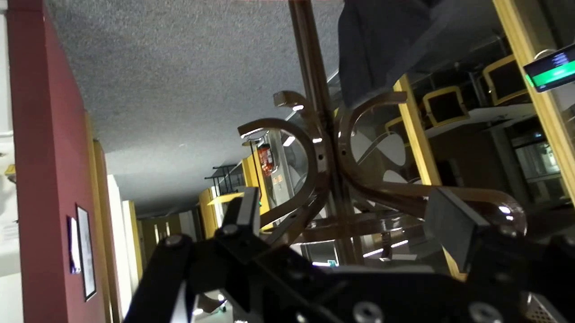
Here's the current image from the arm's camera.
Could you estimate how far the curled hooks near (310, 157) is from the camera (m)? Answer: 0.516 m.
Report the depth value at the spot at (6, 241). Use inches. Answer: 88.9 in.
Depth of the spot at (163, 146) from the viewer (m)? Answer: 4.736 m.
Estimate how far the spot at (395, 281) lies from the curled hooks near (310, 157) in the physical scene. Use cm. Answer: 42.3 cm.
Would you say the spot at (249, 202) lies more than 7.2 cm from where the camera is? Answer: Yes.
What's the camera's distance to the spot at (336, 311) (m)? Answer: 0.073 m.
